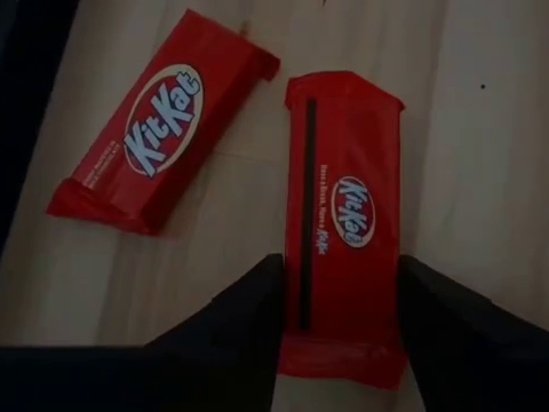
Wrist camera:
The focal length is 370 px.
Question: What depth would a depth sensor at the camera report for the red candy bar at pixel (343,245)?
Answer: Its depth is about 89 millimetres.

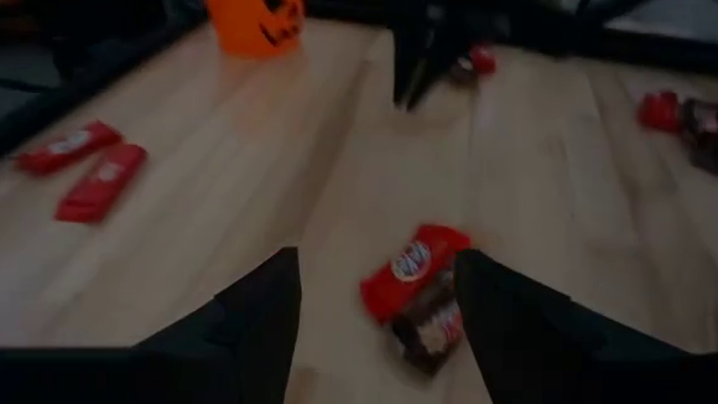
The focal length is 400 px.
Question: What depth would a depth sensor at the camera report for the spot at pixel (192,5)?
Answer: Its depth is about 561 millimetres.

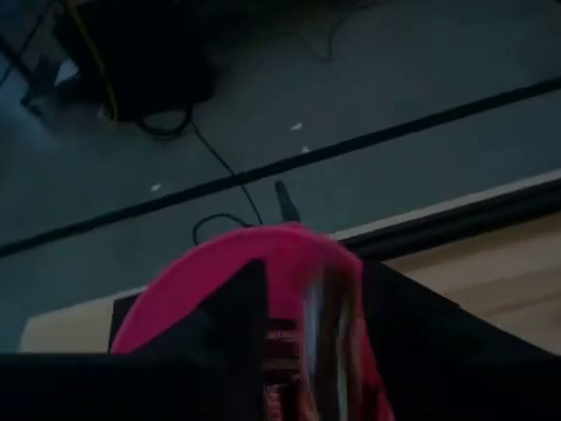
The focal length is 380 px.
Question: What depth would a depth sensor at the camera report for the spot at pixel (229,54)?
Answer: Its depth is about 2319 millimetres.

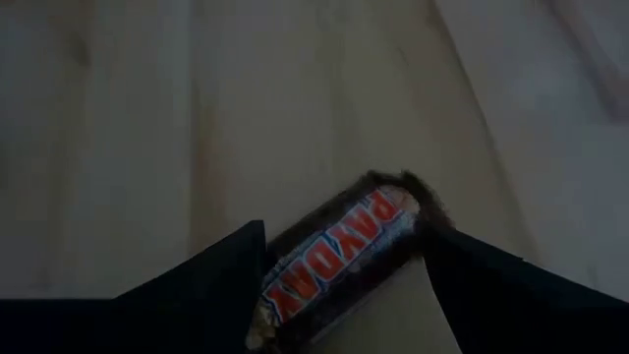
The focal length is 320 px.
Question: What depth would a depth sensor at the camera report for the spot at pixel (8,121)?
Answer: Its depth is about 132 millimetres.

